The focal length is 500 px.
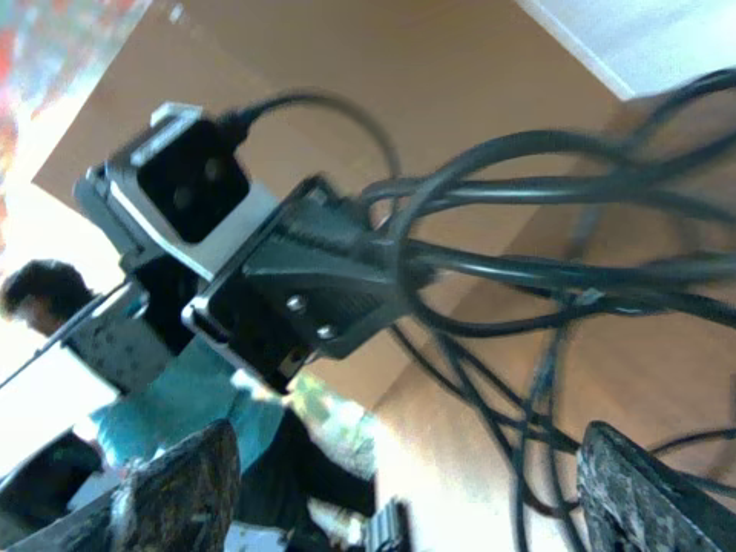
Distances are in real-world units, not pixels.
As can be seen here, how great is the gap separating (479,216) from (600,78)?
34.2 centimetres

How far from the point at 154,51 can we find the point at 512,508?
89.7 centimetres

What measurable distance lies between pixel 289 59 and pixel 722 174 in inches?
27.53

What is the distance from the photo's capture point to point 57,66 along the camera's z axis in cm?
231.0

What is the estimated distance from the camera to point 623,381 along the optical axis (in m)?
0.481

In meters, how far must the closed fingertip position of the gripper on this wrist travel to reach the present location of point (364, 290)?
0.106

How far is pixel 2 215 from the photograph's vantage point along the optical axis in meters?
2.471

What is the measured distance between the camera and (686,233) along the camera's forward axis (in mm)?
533

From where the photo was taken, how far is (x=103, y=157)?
933 millimetres

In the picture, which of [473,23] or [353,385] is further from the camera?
[353,385]

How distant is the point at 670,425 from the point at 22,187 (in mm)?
2816

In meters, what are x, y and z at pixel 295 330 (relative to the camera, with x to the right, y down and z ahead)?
(-0.033, 0.025, 0.237)

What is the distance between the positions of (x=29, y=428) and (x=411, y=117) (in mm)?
742

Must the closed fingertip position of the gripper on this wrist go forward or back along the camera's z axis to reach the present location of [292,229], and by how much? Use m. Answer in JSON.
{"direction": "forward", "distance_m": 0.135}

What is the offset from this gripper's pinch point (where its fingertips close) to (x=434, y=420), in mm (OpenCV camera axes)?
(99, 194, 687)

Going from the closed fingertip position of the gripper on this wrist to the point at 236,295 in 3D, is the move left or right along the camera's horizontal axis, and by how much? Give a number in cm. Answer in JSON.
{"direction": "left", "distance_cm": 6.4}

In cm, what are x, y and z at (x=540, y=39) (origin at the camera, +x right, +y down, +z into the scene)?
(31.8, -43.6, 88.7)

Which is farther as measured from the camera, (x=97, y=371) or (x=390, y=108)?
(x=390, y=108)

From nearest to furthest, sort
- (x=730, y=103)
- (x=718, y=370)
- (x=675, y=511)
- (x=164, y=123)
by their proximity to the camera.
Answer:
(x=675, y=511) → (x=164, y=123) → (x=718, y=370) → (x=730, y=103)

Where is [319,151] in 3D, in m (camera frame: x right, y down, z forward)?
(-0.087, -0.230, 0.925)

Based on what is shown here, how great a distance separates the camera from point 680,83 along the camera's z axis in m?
0.743

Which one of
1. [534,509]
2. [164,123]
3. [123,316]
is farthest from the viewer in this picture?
[534,509]

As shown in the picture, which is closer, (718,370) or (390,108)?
(718,370)

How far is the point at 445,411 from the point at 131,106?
75.2cm

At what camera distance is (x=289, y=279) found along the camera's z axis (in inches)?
8.29

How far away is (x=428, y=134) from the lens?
0.919m

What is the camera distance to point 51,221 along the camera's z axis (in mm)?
2475
